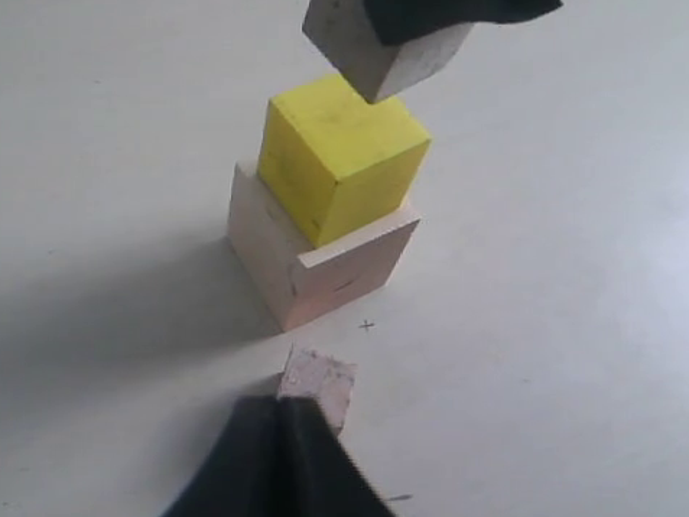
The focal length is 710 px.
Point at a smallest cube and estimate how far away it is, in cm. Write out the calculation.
Position in the image: (318, 384)
Endpoints: (282, 375), (350, 401)
Size in the image = sqrt((350 - 282)**2 + (401 - 375)**2) = 73 px
Physical size ~ 3.9 cm
Distance = focal length * physical size / size in the image = 710 * 3.9 / 73 = 37.9 cm
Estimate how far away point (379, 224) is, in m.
0.398
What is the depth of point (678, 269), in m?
0.509
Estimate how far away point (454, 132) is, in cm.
55.1
